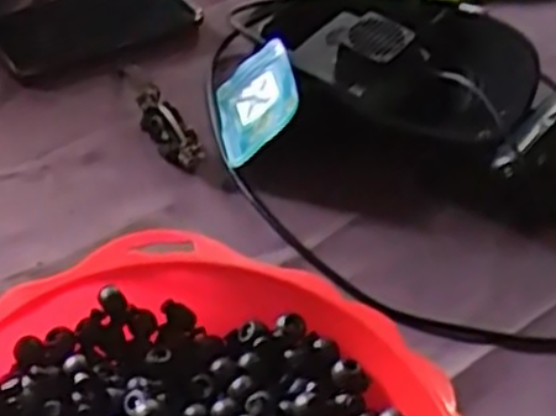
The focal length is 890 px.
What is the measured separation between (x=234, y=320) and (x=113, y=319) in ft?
0.205

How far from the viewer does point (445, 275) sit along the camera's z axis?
0.564m

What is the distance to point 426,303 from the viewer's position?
550 millimetres

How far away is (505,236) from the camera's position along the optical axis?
589mm

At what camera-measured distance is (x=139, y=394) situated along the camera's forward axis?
1.323 ft

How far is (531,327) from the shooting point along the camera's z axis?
547 mm

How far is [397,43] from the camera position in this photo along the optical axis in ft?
2.086

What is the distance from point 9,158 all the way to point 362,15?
0.266 meters

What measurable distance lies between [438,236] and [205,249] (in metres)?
0.183

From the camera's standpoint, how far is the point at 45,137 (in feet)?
1.979

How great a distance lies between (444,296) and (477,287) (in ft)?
0.074

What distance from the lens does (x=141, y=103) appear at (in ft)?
2.054

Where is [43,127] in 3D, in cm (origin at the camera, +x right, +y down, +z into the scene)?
(-16.2, -5.6, 61.1)

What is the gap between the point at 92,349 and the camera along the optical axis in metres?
0.435

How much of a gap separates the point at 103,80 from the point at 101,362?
0.285 metres

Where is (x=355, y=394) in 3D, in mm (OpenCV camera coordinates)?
(37, 91, 436)

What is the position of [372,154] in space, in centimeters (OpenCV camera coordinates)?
(6.1, -3.4, 60.5)
